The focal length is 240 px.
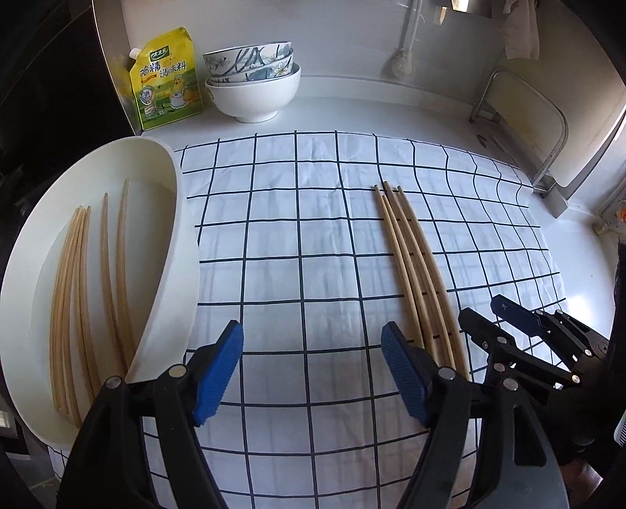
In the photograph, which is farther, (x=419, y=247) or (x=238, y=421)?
(x=419, y=247)

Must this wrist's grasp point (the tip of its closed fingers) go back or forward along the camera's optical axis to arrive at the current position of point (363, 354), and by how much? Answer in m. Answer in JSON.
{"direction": "forward", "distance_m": 0.036}

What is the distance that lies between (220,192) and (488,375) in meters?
0.270

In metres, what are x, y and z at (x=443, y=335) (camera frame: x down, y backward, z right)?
(0.060, -0.169, 0.107)

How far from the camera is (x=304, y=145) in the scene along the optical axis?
0.823 feet

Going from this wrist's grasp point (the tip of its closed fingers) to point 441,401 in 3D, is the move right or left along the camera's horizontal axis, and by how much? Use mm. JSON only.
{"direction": "right", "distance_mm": 43}

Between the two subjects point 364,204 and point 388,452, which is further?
point 364,204

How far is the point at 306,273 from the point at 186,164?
0.661 ft

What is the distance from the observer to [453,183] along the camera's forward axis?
0.256 metres

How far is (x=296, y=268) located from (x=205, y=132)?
26.6 cm

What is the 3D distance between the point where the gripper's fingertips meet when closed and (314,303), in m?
0.052

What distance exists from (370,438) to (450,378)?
0.363ft

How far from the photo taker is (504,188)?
0.253m

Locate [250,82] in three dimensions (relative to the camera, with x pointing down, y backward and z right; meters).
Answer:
(-0.215, -0.219, -0.074)

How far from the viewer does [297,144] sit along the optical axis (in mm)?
251

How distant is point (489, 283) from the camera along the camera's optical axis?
0.646ft

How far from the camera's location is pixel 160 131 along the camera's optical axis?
0.306 metres

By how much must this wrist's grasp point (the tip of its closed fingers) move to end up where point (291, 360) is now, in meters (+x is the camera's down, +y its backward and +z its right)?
(0.035, -0.031, -0.015)

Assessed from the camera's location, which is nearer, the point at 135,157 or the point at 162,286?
the point at 162,286

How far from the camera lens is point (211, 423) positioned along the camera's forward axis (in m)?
0.135

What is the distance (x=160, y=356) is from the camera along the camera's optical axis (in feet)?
0.334

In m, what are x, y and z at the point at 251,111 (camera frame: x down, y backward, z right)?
(-0.200, -0.265, -0.081)

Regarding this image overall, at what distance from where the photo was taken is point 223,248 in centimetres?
20.1

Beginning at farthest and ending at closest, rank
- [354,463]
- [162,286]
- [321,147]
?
[321,147] → [354,463] → [162,286]

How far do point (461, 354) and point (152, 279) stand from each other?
0.260m

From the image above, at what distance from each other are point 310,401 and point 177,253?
0.129m

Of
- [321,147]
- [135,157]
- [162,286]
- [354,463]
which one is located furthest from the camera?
[321,147]
